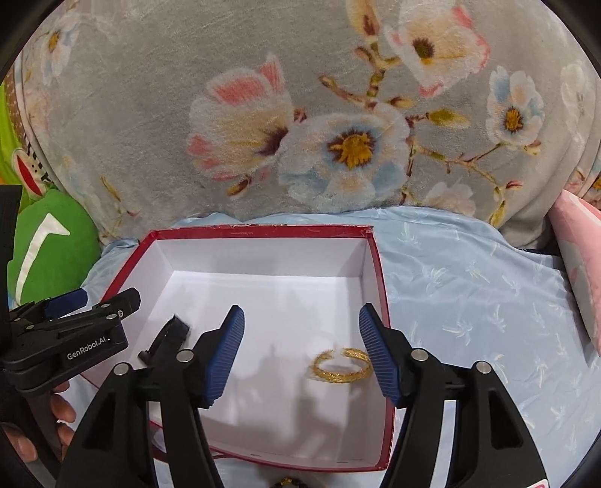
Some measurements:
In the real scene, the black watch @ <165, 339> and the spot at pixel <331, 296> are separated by 22.3 cm, point to point.
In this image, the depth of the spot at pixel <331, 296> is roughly 30.5 cm.
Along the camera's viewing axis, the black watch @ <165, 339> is 23.8 cm out.
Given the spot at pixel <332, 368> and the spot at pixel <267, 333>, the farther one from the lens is the spot at pixel <267, 333>.
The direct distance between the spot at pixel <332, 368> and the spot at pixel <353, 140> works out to 30.4 cm.
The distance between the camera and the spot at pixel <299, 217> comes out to 41.6 cm.
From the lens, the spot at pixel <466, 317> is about 26.3 cm away.
